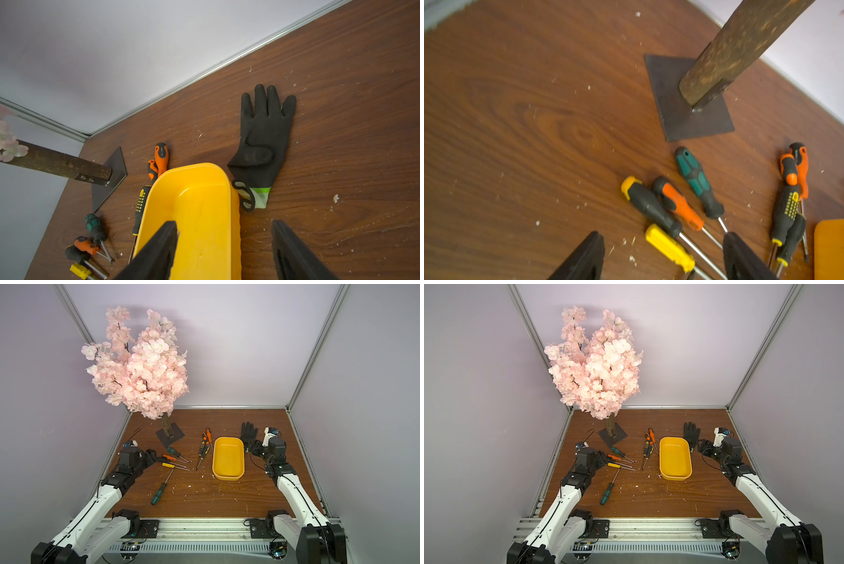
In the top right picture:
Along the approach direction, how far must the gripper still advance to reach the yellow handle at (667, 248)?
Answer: 6.8 centimeters.
